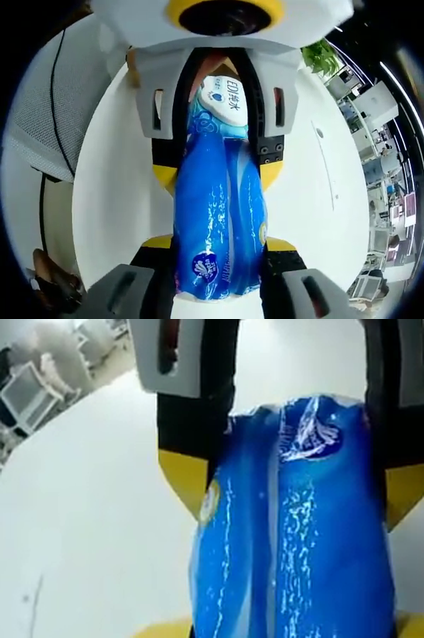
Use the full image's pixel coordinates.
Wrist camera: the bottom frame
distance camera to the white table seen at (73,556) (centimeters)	32.0
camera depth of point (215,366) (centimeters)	9.1
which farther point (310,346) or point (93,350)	point (93,350)
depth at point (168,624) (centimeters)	9.7
